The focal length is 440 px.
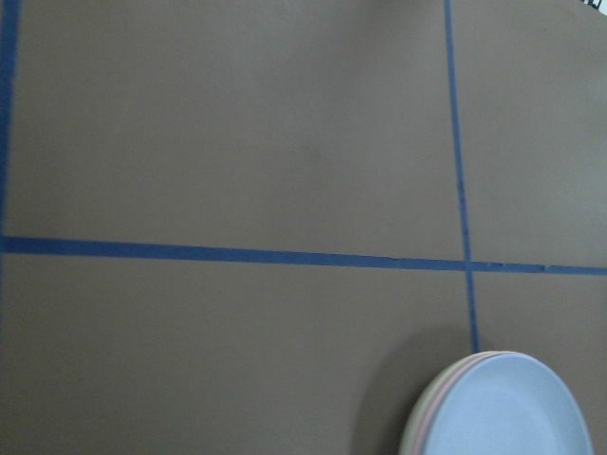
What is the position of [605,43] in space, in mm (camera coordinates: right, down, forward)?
(474, -294, 688)

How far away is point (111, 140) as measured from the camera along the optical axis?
29.6 cm

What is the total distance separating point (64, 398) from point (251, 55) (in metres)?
0.280

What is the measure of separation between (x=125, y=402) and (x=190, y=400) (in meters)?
0.043

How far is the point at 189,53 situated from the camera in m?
0.328

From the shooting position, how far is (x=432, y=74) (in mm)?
469

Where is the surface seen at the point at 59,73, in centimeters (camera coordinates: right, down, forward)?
(-15.7, -10.1, 28.3)

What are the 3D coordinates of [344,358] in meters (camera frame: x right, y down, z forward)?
(0.035, 0.111, 0.381)

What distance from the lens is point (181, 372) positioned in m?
0.307

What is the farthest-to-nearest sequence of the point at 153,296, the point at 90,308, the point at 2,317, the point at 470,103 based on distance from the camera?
1. the point at 470,103
2. the point at 153,296
3. the point at 90,308
4. the point at 2,317

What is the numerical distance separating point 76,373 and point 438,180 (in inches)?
14.45

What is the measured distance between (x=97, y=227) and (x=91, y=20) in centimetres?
13.9

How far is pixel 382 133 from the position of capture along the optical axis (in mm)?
425

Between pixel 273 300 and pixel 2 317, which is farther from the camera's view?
pixel 273 300

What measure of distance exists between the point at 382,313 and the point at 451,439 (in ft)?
0.404

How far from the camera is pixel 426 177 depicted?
45.2 cm

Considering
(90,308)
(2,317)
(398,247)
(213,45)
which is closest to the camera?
(2,317)

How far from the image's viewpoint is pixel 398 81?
442mm

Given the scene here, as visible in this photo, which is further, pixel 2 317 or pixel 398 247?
pixel 398 247

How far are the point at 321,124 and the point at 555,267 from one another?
0.384 m

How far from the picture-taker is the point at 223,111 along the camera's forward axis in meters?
0.338

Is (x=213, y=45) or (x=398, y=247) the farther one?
(x=398, y=247)

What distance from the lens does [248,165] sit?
1.134 feet
